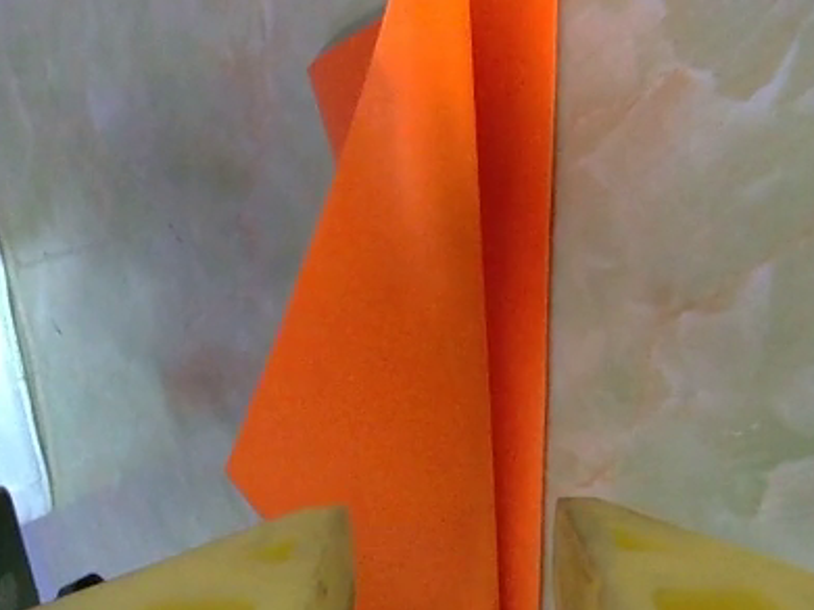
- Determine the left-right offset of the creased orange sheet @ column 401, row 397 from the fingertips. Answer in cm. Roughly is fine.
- left by 1cm
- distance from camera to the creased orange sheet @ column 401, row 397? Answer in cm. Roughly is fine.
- 16cm
